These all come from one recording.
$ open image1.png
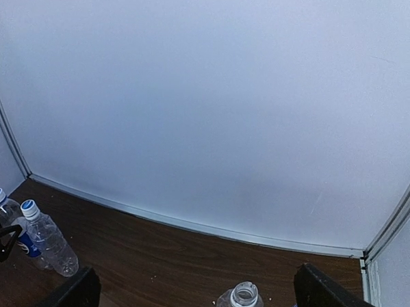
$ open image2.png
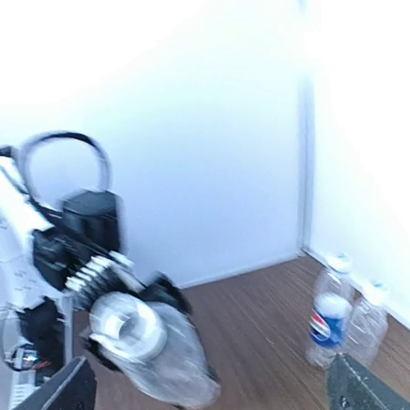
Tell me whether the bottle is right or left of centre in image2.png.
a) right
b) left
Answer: a
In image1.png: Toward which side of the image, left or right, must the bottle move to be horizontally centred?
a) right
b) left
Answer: a
